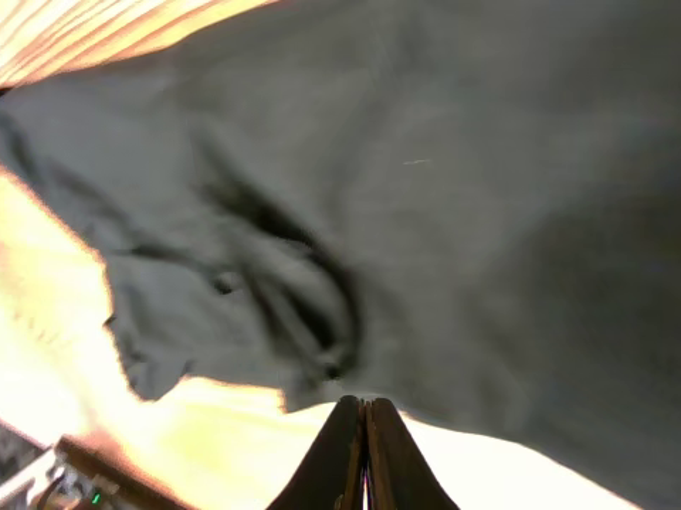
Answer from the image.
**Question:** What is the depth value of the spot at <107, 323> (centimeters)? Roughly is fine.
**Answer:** Roughly 38 centimeters

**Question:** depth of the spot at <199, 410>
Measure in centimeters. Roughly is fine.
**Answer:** Roughly 38 centimeters

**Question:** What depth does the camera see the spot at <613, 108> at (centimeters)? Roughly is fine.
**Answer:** Roughly 14 centimeters

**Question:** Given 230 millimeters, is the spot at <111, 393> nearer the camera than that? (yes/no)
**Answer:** No

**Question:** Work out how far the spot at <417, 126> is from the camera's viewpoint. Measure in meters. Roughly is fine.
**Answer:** Roughly 0.18 meters

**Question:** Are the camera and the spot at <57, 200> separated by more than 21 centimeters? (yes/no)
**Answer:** Yes

